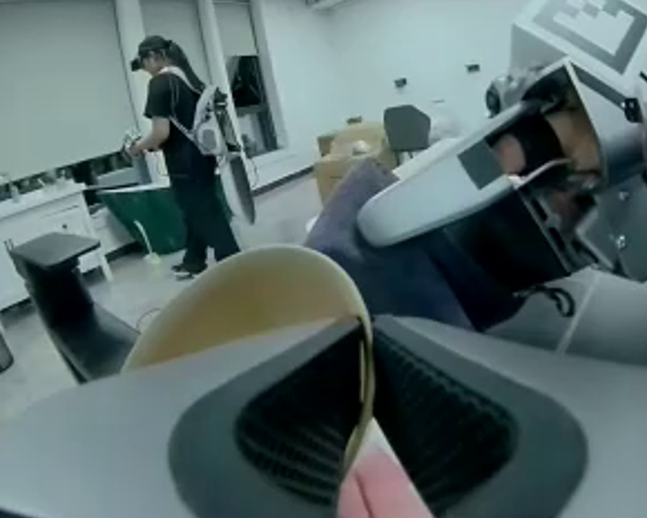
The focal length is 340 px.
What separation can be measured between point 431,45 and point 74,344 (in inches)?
196.27

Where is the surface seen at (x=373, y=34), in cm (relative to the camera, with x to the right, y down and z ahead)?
(72.5, -330.0, 421.7)

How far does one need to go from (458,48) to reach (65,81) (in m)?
4.655

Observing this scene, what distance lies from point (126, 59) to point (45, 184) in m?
1.454

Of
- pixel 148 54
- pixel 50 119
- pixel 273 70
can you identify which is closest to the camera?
pixel 148 54

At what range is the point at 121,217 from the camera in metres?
2.650

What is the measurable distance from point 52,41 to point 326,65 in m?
3.755

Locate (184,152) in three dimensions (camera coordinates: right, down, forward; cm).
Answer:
(-79.3, -55.8, 176.7)

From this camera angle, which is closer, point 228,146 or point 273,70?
point 228,146

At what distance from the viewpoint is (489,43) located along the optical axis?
134.90 inches

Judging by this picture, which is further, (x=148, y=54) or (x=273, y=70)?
(x=273, y=70)

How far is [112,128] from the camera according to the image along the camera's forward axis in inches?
115.56

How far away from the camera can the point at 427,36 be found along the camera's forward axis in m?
3.824

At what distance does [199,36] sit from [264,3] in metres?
1.098

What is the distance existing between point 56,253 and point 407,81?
5.094 metres

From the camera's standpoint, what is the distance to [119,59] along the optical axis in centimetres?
276.8

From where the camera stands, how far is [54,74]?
237.7cm

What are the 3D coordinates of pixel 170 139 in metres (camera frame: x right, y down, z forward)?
(-0.867, -0.622, 1.727)

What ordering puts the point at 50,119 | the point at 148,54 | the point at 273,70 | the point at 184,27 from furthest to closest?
the point at 273,70 → the point at 184,27 → the point at 50,119 → the point at 148,54

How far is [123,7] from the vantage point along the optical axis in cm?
251.6

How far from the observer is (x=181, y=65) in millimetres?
1641

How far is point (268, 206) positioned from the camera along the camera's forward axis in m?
3.683
